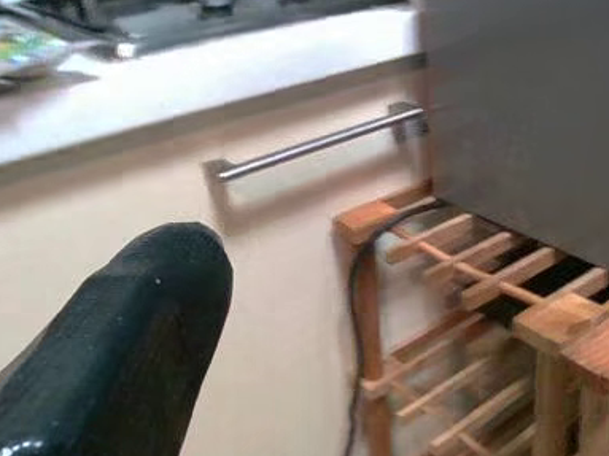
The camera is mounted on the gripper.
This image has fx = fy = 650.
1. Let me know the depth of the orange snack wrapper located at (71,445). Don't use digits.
Not in this picture
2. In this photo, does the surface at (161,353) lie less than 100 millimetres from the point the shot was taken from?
Yes
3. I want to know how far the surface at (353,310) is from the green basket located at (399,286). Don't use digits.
Green basket not visible
